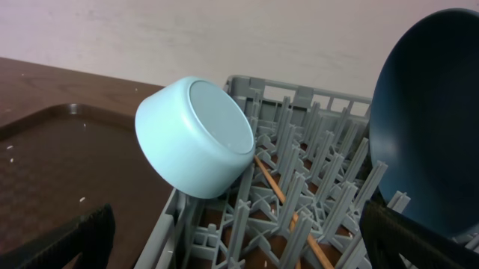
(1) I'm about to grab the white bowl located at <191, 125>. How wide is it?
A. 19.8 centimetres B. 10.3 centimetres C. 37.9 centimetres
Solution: B
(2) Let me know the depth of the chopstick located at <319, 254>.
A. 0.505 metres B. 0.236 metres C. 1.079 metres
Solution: B
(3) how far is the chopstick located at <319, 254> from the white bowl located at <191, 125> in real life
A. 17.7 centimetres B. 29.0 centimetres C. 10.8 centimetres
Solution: A
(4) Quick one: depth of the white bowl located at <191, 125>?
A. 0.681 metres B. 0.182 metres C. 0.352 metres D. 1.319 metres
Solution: B
